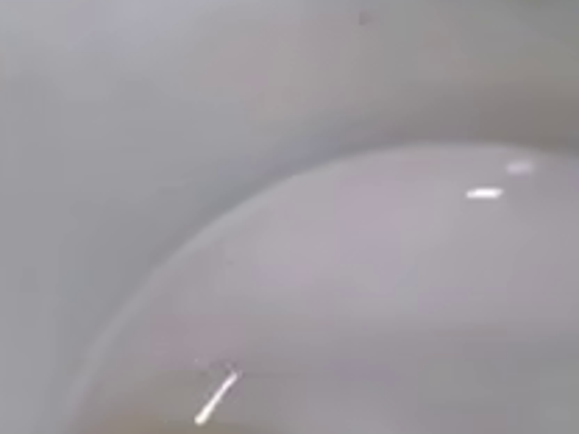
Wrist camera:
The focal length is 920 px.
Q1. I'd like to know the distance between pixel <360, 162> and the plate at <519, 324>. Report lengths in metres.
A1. They're about 0.085 metres apart.

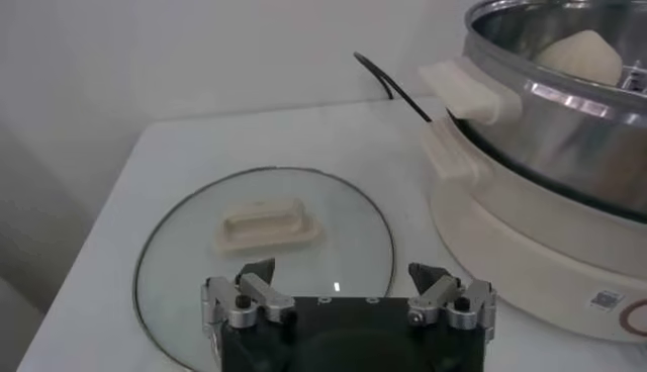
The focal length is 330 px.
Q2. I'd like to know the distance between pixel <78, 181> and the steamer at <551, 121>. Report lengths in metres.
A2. They're about 0.735 metres apart.

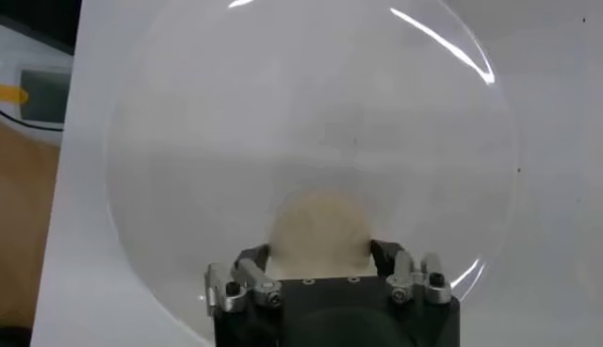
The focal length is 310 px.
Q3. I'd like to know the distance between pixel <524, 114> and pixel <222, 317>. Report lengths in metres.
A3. They're about 0.292 metres apart.

